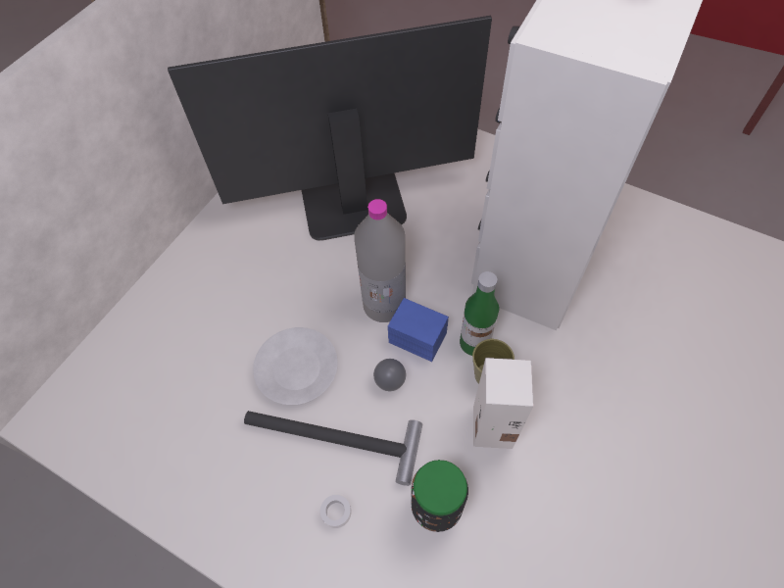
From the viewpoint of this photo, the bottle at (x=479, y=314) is 104.2 cm away.
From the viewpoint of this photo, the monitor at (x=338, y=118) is 112.1 cm away.
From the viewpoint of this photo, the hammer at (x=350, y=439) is 106.6 cm away.
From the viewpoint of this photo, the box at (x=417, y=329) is 112.3 cm away.
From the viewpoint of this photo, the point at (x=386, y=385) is 109.7 cm away.
